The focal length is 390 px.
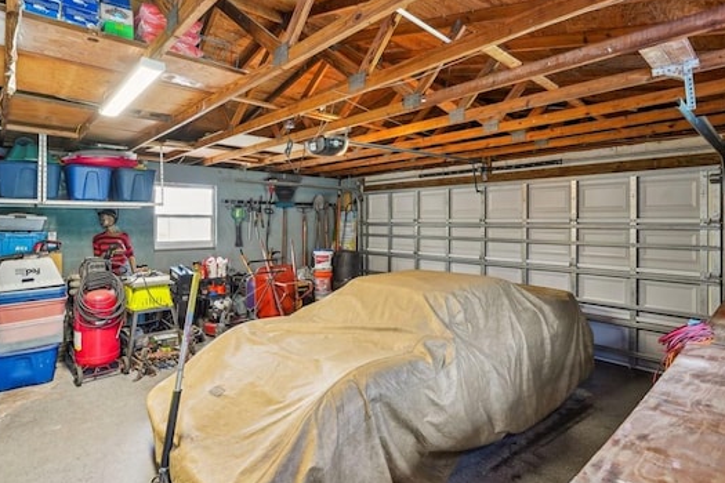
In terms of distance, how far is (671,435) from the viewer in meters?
1.46

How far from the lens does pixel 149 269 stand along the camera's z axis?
5.20 metres

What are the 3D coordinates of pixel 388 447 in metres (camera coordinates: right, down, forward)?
(0.13, 1.07, 2.06)

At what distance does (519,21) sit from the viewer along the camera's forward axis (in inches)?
71.1

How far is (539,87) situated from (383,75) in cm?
192

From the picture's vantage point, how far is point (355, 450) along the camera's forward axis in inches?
75.0

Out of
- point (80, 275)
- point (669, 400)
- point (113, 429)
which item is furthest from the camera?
point (80, 275)

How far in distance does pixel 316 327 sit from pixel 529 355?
165 cm

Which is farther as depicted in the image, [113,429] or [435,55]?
[113,429]

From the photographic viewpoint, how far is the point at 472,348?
2.69 metres

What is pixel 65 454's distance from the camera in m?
2.66

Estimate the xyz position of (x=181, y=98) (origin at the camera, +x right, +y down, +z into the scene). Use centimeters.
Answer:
(-145, -114, 298)

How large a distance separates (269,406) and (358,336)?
80 centimetres

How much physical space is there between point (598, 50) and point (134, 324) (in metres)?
4.66

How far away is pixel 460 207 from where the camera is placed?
643 centimetres

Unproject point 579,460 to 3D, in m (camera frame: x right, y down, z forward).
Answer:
(1.54, 1.56, 2.95)

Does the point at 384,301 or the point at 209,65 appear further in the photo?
the point at 384,301

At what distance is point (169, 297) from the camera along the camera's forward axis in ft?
14.5

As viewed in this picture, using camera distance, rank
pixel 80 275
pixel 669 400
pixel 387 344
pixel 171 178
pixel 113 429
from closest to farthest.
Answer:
pixel 669 400 → pixel 387 344 → pixel 113 429 → pixel 80 275 → pixel 171 178

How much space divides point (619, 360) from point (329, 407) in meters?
4.69

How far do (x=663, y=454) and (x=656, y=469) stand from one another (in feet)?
0.36

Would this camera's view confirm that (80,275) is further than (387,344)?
Yes

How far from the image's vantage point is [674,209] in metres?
4.68
